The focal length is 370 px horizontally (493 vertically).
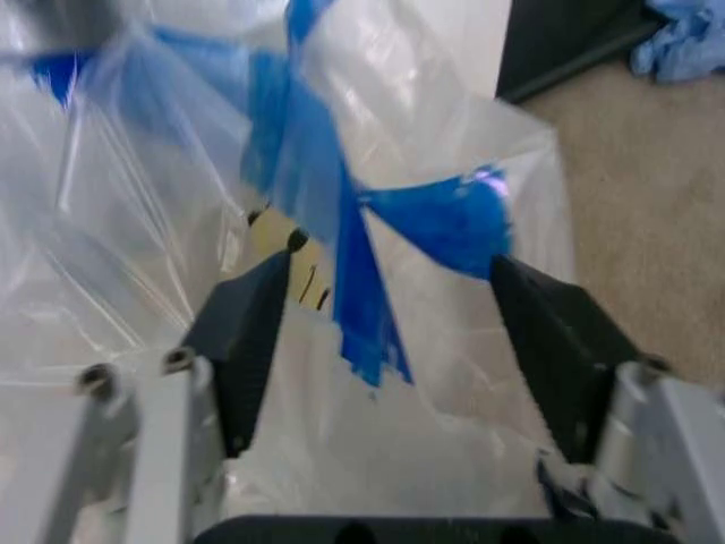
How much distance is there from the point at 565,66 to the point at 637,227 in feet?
1.224

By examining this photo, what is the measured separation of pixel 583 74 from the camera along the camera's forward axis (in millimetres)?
1020

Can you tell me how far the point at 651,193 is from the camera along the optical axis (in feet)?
2.641

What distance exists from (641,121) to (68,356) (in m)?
1.164

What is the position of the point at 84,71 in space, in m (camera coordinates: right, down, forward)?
(-0.140, -0.078, 0.187)

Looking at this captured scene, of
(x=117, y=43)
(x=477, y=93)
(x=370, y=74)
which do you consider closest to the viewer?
(x=117, y=43)

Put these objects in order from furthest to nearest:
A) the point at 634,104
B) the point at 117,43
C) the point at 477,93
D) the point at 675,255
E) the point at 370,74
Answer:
the point at 634,104 > the point at 675,255 > the point at 477,93 > the point at 370,74 > the point at 117,43

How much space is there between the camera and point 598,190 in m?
0.824

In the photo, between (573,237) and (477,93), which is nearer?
(477,93)

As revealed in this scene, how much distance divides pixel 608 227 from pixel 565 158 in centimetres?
17.4

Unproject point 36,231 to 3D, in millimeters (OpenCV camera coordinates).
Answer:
(-180, -19, 205)

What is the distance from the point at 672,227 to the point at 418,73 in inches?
26.40

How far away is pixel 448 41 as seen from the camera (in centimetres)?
45.8

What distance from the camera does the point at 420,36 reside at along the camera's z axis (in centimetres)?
41.7

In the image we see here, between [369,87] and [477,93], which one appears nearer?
[369,87]

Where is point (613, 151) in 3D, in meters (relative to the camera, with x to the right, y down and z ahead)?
(0.608, -0.225, 0.875)

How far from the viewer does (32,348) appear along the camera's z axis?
22.7 cm

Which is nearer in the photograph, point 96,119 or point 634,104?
point 96,119

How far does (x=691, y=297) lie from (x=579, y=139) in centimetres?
36.7

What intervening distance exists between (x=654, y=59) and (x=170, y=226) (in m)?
1.233

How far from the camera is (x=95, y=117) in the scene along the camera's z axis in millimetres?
199

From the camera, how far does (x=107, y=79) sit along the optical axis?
195 mm

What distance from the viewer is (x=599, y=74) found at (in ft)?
3.319
